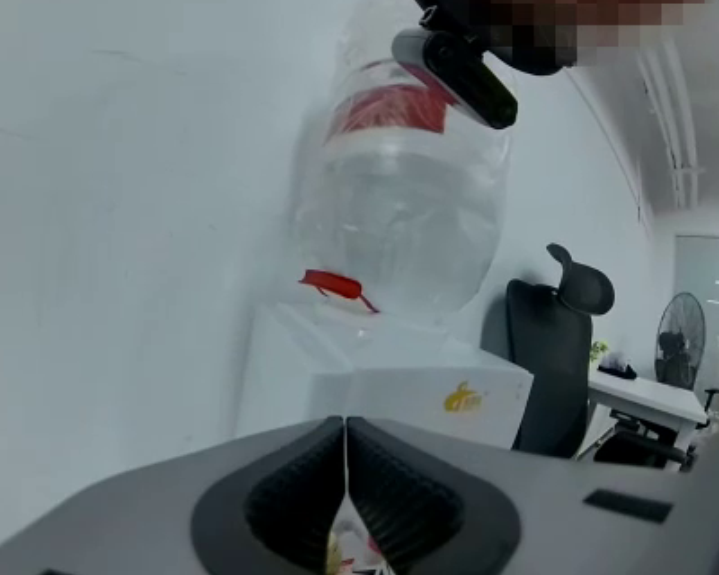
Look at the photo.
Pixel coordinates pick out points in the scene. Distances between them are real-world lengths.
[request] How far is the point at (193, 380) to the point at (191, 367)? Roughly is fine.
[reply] approx. 2 cm
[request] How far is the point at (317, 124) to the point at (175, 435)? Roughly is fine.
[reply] approx. 56 cm
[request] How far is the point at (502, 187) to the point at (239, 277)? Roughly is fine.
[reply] approx. 37 cm
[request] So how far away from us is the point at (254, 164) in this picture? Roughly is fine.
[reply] approx. 37 cm
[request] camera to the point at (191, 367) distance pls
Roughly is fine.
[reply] approx. 35 cm
